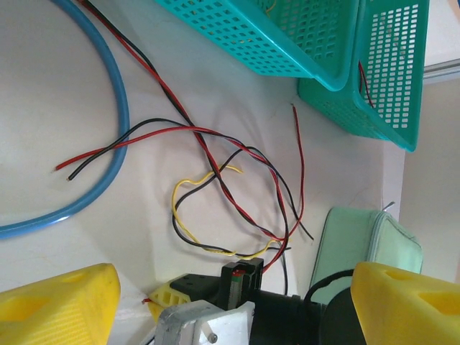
> What distance separates the blue tube @ column 21, row 228 from the camera? Tell me briefly.
Somewhere near 0.202 m.
> In this picture, the blue tube @ column 21, row 228 is left of the gripper or right? Tell me briefly.
Left!
